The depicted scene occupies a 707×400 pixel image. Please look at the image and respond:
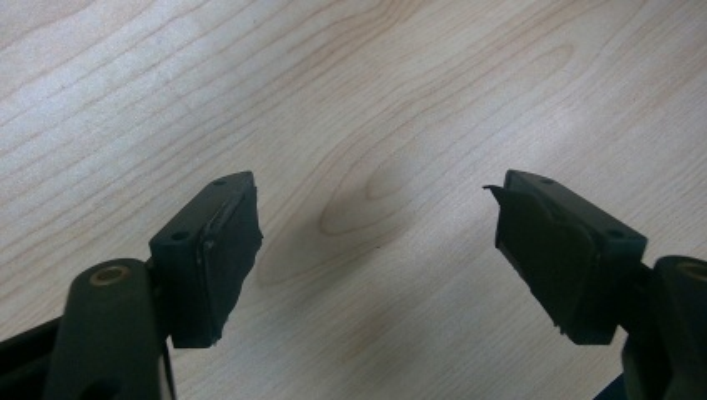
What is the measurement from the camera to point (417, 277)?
14.3 centimetres

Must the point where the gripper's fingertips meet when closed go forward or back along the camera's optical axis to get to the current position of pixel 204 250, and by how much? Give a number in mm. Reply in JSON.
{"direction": "back", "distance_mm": 40}

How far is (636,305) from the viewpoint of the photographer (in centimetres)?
6.8

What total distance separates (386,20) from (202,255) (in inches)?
4.43

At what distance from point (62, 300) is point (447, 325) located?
0.468 feet

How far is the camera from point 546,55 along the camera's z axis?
0.483 ft

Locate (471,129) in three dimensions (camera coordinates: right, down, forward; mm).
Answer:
(47, -28, 144)

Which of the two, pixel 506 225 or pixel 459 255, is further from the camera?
pixel 459 255

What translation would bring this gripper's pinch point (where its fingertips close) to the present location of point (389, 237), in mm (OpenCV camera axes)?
(4, 13, 30)

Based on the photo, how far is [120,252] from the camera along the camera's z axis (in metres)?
0.129

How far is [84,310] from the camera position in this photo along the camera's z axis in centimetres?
6.1

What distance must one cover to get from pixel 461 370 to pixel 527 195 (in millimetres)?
90

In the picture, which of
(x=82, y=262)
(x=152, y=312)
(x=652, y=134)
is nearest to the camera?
(x=152, y=312)

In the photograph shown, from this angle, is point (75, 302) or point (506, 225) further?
point (506, 225)

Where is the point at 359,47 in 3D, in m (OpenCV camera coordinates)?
(0.002, -0.058, 0.137)

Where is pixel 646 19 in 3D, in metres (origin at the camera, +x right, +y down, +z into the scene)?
(0.124, -0.077, 0.153)

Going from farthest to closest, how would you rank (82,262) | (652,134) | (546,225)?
(652,134) > (82,262) > (546,225)

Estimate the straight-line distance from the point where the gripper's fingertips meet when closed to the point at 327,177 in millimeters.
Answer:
34

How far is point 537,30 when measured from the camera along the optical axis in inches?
5.77

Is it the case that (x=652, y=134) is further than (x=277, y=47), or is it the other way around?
(x=652, y=134)

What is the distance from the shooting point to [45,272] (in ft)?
0.414

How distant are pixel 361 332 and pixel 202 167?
86mm

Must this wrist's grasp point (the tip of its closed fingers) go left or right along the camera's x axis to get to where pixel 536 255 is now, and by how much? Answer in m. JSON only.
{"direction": "right", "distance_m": 0.034}

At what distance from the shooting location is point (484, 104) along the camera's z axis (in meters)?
0.144

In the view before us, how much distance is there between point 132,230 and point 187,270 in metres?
0.075

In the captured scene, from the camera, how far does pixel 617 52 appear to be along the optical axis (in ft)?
0.497

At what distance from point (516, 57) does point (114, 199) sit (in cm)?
16.3
